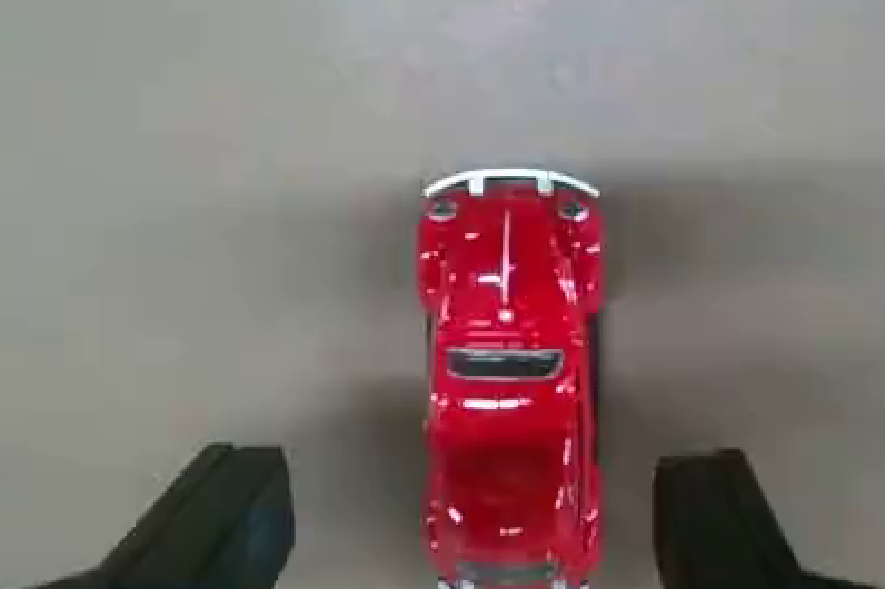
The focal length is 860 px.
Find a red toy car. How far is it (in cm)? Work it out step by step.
Location: (510, 238)
Edges: (432, 392), (599, 392)
Span in pixels = 599 − 432 = 167 px
Physical span ≈ 4.0 cm
Depth = focal length × physical span / span in pixels = 860 × 4.0 / 167 = 20.6 cm
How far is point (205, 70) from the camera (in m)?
0.22
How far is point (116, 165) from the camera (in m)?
0.23
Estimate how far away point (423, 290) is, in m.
0.20
